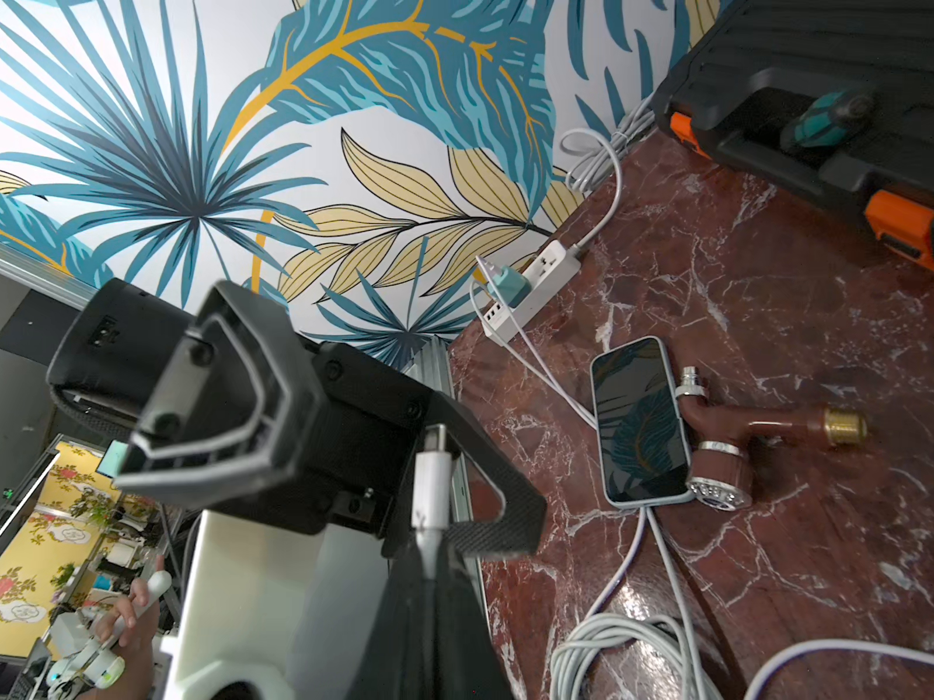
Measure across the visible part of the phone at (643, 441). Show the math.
Actual span ≈ 15.0 cm
Opposite edges: (631, 342), (651, 505)
Span in the image = √((651 - 631)² + (505 - 342)²) = 164 px
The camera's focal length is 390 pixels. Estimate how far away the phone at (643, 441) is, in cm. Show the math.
Distance from the camera = focal length × actual span / span in the image = 390 × 15.0 / 164 = 35.7 cm
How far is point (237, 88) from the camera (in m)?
0.528
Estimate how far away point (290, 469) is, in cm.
7.7
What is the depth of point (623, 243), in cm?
49.0
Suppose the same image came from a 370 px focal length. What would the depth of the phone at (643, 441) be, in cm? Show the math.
Distance from the camera = focal length × actual span / span in the image = 370 × 15.0 / 164 = 33.8 cm
